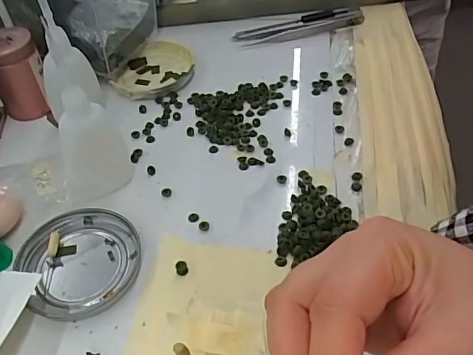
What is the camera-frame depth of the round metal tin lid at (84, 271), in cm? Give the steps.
Edges: (13, 264), (141, 264)
Real size across the view ≈ 8.2 cm
Size in the image = 141 − 13 = 128 px
Focal length ≈ 460 px
Depth = focal length × real size / size in the image = 460 × 8.2 / 128 = 29.5 cm
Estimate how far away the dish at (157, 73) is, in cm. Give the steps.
Edges: (114, 73), (193, 73)
Real size across the view ≈ 7.4 cm
Size in the image = 193 − 114 = 79 px
Depth = focal length × real size / size in the image = 460 × 7.4 / 79 = 43.1 cm
